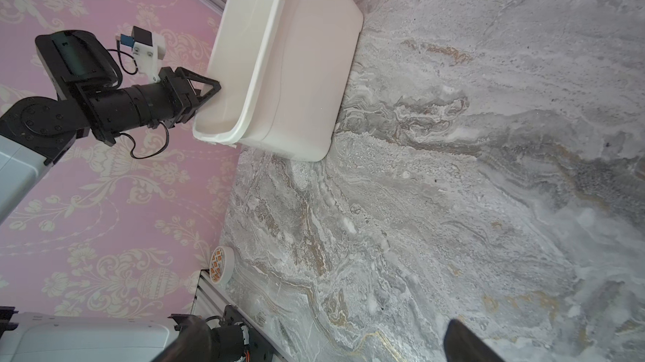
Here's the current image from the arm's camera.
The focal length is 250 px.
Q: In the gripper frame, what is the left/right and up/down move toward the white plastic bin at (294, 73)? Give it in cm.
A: left: 4.6 cm, up: 7.4 cm
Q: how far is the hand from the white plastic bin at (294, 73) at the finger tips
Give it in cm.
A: about 35.5 cm
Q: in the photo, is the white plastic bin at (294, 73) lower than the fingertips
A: no
